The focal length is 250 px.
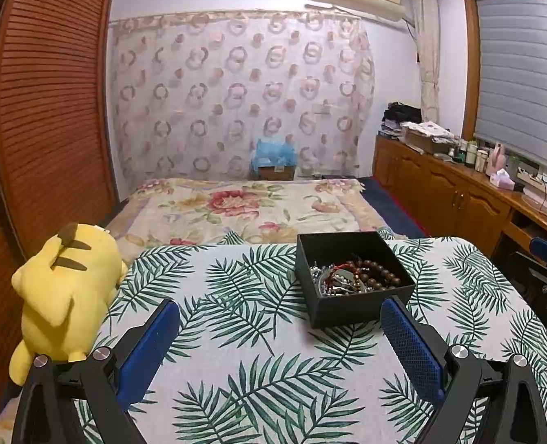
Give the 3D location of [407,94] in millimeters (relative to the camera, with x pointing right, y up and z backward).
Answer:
(1279, 1248, -1951)

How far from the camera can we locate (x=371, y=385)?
0.20 metres

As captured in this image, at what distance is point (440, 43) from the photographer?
56.57 inches

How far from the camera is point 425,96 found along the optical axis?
1.70 metres

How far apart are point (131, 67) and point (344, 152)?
2038mm

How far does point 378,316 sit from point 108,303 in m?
0.62

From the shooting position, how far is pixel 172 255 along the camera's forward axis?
39.6 cm

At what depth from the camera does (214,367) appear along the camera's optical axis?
0.23m

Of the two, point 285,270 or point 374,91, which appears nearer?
point 285,270

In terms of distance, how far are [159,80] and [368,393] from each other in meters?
2.25

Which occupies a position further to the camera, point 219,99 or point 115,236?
point 219,99

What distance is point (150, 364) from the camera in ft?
0.25

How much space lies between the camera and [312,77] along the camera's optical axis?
1.86 meters

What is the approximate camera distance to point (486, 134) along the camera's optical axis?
131.6 cm

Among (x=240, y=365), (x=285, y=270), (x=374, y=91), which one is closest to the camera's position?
(x=240, y=365)

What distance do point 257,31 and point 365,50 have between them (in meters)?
0.96

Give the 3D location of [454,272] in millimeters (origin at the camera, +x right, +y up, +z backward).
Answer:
(322, -89, -356)

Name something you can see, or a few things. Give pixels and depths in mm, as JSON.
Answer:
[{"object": "leaf-print cloth", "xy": [249, 380], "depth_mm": 217}]
